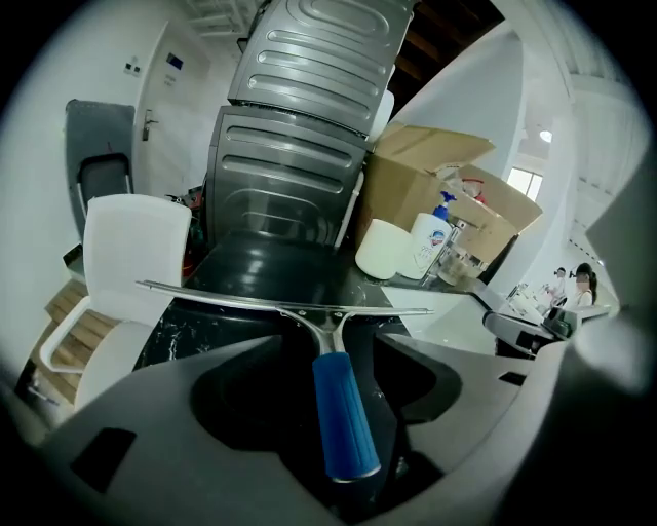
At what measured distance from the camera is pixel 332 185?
1.716 feet

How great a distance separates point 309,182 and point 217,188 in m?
0.333

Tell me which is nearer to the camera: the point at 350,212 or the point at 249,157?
the point at 249,157

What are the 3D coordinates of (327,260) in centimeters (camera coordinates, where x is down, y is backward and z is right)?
(-0.4, -29.7, -0.1)

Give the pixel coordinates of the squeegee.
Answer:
(342, 411)

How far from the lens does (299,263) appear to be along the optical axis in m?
0.258

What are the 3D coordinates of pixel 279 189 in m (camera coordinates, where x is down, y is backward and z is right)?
(-0.255, -0.500, -0.169)

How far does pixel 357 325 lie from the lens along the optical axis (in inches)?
7.15

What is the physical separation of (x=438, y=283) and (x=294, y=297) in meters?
0.419

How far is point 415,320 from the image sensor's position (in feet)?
0.741

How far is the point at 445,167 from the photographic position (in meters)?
0.293

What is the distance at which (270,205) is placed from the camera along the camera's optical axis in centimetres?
52.5

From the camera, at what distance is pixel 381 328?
18.8 centimetres

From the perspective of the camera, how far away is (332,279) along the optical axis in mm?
247

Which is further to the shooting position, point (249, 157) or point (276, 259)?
point (249, 157)

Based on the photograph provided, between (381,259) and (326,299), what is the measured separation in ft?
0.442

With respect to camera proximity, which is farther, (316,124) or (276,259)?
(316,124)

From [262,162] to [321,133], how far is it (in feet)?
0.713
